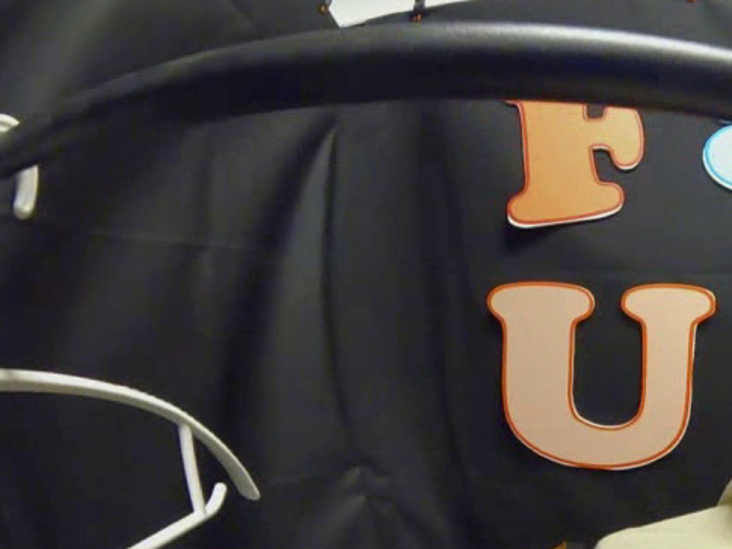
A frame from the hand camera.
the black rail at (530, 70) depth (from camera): 0.08 m
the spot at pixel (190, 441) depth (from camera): 0.23 m
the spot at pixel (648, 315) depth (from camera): 0.59 m
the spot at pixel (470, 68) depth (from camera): 0.08 m
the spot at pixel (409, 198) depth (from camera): 0.85 m
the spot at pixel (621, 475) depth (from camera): 0.58 m
